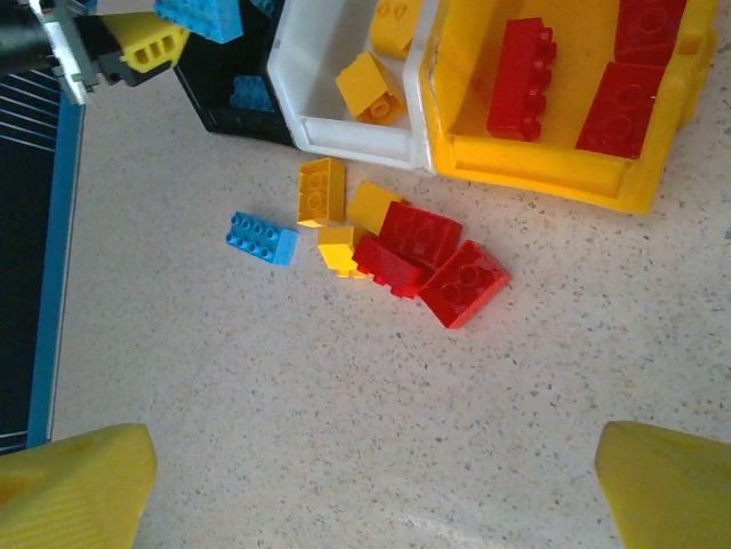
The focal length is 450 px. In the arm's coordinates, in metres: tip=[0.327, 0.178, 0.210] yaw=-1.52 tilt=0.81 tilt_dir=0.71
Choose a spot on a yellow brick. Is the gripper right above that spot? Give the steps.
Yellow brick: at (369, 86)
Going straight down, the gripper lands at: (559, 380)
Gap right in the picture ≈ -0.102 m
Gap up in the picture ≈ 0.197 m
Picture right, in the arm's axes = (cos(yaw), sin(yaw)) = (cos(-1.52), sin(-1.52)) = (0.051, -0.999)
Picture up, in the arm's axes = (-sin(yaw), cos(yaw)) = (0.999, 0.051)
Move = gap right · picture right + gap up · picture up = -0.102 · (0.051, -0.999) + 0.197 · (0.999, 0.051) = (0.192, 0.112) m
New position = tip + move = (0.327, 0.178) + (0.192, 0.112) = (0.519, 0.290) m
Distance to move = √(0.192² + 0.112²) = 0.222 m
Lined up (within 0.02 m)? 0.222 ≥ 0.02, so no
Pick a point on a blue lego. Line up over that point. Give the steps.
Blue lego: at (265, 240)
Going straight down, the gripper lands at: (559, 380)
Gap right in the picture ≈ -0.218 m
Gap up in the picture ≈ 0.108 m
Picture right, in the arm's axes = (cos(yaw), sin(yaw)) = (cos(-1.52), sin(-1.52)) = (0.051, -0.999)
Picture up, in the arm's axes = (-sin(yaw), cos(yaw)) = (0.999, 0.051)
Move = gap right · picture right + gap up · picture up = -0.218 · (0.051, -0.999) + 0.108 · (0.999, 0.051) = (0.097, 0.223) m
New position = tip + move = (0.327, 0.178) + (0.097, 0.223) = (0.424, 0.401) m
Distance to move = √(0.097² + 0.223²) = 0.243 m
Lined up before the move (within 0.02 m)? 0.243 ≥ 0.02, so no
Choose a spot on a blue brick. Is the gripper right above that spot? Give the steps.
Blue brick: at (249, 90)
Going straight down, the gripper lands at: (559, 380)
Gap right in the picture ≈ -0.236 m
Gap up in the picture ≈ 0.246 m
Picture right, in the arm's axes = (cos(yaw), sin(yaw)) = (cos(-1.52), sin(-1.52)) = (0.051, -0.999)
Picture up, in the arm's axes = (-sin(yaw), cos(yaw)) = (0.999, 0.051)
Move = gap right · picture right + gap up · picture up = -0.236 · (0.051, -0.999) + 0.246 · (0.999, 0.051) = (0.234, 0.248) m
New position = tip + move = (0.327, 0.178) + (0.234, 0.248) = (0.561, 0.426) m
Distance to move = √(0.234² + 0.248²) = 0.341 m
Lined up (within 0.02 m)? 0.341 ≥ 0.02, so no
